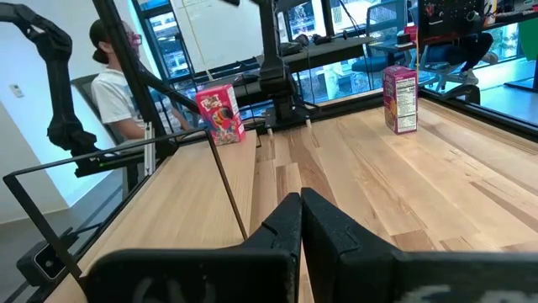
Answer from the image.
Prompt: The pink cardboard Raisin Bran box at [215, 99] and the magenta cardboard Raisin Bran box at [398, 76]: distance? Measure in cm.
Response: approximately 36.5 centimetres

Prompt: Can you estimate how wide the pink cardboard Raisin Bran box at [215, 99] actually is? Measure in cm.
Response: approximately 8.0 centimetres

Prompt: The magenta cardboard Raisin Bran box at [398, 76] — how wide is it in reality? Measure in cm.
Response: approximately 6.7 centimetres

